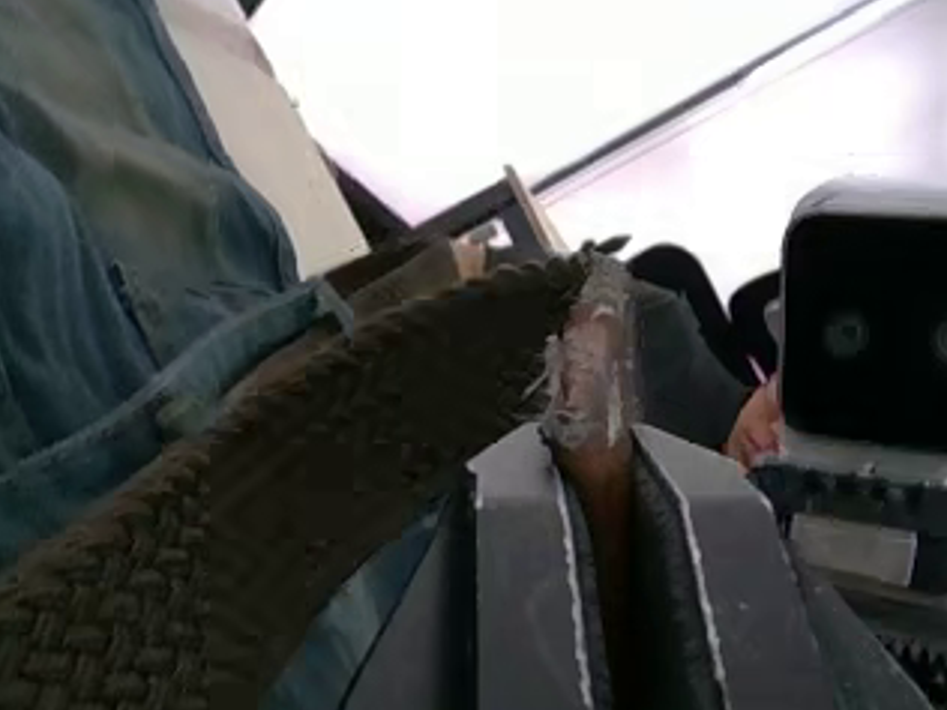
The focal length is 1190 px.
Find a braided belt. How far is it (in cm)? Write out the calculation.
Location: (184, 621)
Edge pixels: (148, 465), (293, 652)
Apparent size = sqrt((293 - 148)^2 + (652 - 465)^2) = 237 px
Actual size: about 3.3 cm
Distance from the camera = focal length * actual size / apparent size = 1190 * 3.3 / 237 = 16.6 cm
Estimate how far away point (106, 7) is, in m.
0.441
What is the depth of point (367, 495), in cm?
16.4
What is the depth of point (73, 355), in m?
0.278
